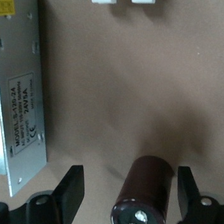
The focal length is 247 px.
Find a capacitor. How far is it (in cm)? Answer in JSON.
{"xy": [143, 205], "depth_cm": 12.4}
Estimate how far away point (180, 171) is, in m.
0.15
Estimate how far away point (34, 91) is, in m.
0.16
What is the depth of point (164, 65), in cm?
14.8
